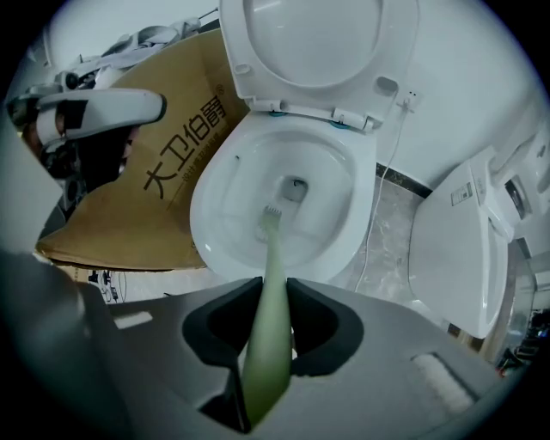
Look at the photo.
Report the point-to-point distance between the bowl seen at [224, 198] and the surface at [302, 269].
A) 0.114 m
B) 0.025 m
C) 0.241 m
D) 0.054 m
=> C) 0.241 m
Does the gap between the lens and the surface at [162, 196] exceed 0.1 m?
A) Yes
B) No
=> A) Yes
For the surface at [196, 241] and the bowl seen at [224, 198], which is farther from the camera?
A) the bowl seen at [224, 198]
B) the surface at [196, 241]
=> A) the bowl seen at [224, 198]
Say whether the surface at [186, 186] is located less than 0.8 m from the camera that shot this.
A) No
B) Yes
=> B) Yes
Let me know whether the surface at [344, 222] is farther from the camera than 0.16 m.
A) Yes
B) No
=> A) Yes
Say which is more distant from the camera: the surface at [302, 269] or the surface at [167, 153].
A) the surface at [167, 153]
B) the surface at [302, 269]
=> A) the surface at [167, 153]
